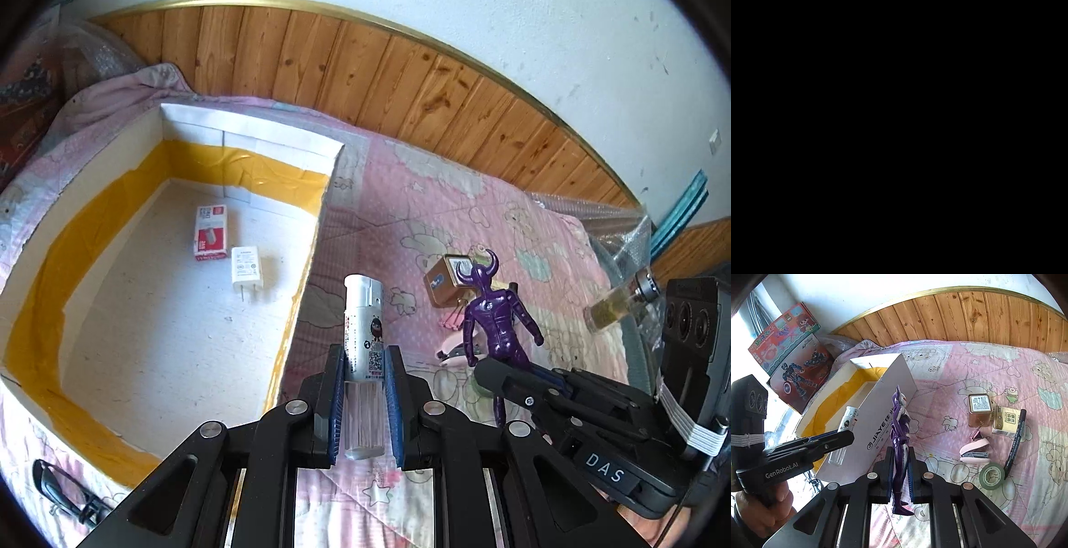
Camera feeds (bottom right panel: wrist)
Given the tin box located at (980, 408) and the point at (897, 469), return the one farther from the camera.
[A] the point at (897, 469)
[B] the tin box located at (980, 408)

B

What depth would a depth sensor at the camera report for the pink stapler located at (975, 452)?
[A] 12.7 cm
[B] 19.4 cm
[C] 8.3 cm

B

Tell me the distance from the viewpoint to the point at (902, 416).
[A] 26.5 cm
[B] 12.6 cm

B

Which sits further from the lens, the point at (922, 343) or the yellow carton located at (1005, 422)?
[A] the point at (922, 343)
[B] the yellow carton located at (1005, 422)

A

the depth at the tape roll located at (992, 476)?
[A] 37.7 cm
[B] 25.1 cm
[C] 16.7 cm
[D] 11.1 cm

C

